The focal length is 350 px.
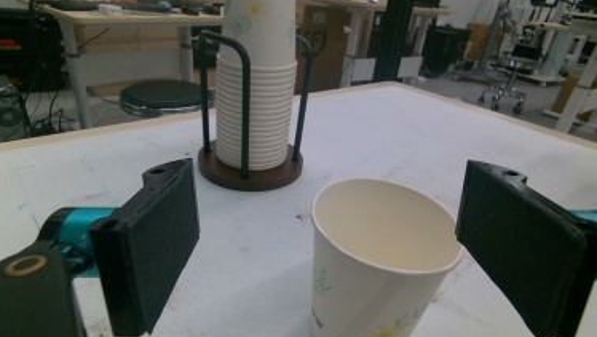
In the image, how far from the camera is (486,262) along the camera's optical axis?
9.2 centimetres

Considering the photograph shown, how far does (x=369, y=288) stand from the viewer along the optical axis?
141 millimetres

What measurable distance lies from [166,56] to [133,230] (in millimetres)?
2023

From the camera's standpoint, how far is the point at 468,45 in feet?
15.619

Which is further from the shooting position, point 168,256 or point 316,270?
point 316,270

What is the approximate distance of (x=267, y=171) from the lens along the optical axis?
1.088ft

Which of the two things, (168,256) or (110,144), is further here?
(110,144)

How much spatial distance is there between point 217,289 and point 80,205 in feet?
0.476

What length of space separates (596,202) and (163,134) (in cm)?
49.4

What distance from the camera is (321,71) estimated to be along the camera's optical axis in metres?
2.833

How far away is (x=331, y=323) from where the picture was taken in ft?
0.547

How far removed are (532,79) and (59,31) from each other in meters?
5.088

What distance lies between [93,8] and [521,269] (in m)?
1.586

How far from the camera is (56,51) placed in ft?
7.303

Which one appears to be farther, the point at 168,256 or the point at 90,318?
the point at 90,318

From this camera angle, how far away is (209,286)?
8.43 inches

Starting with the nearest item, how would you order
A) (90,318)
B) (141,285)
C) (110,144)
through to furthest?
1. (141,285)
2. (90,318)
3. (110,144)

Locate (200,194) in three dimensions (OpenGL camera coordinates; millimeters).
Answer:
(-87, -23, -306)

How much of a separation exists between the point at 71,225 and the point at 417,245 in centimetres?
15.8

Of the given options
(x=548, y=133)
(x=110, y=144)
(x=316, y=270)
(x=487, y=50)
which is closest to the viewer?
(x=316, y=270)

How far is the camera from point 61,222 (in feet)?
0.242

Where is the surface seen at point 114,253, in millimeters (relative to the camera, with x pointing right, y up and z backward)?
(-35, -16, -64)

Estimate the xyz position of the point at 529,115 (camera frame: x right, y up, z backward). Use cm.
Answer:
(203.7, 46.5, -305.4)
